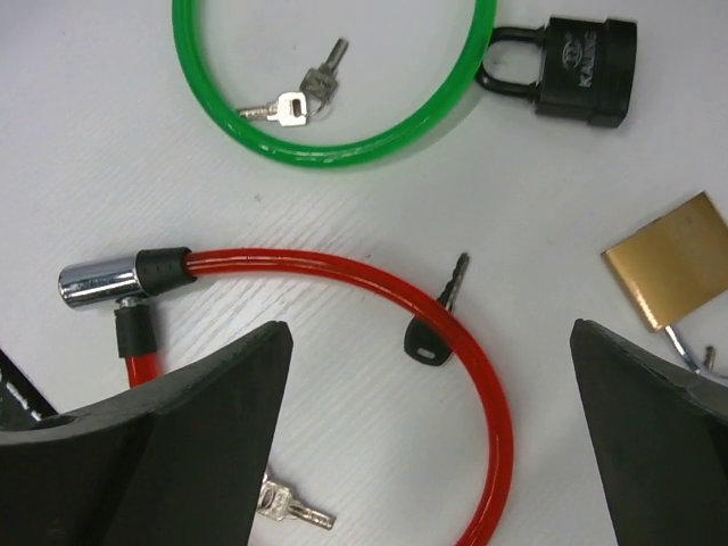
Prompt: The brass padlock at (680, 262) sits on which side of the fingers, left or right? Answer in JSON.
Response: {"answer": "right"}

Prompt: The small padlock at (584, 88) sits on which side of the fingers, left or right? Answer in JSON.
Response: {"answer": "right"}

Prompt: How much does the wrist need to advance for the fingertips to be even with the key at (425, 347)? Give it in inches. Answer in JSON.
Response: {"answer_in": 2.0}

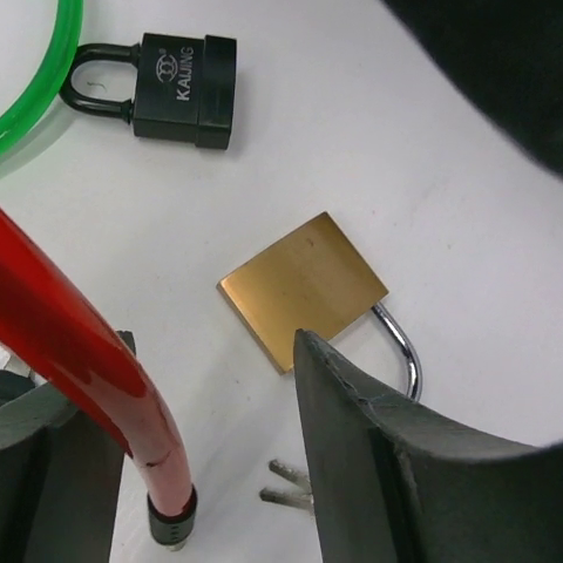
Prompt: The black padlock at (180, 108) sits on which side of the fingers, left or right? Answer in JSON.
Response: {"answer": "left"}

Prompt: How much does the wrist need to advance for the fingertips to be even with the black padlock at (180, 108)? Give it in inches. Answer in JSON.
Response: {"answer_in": 5.2}

